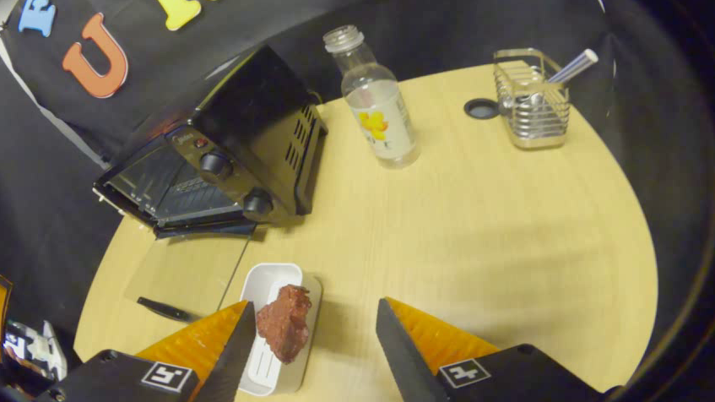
Estimate, in the real 3D scene, the distance from pixel [408, 258] to pixel [227, 201]. ~0.277 m
I'd like the distance from the camera to the white rectangular dish at [266, 286]. 0.283 m.
Looking at this photo, is pixel [227, 201] or pixel [408, 258] farther from where the picture was taken? Pixel [227, 201] is deeper.
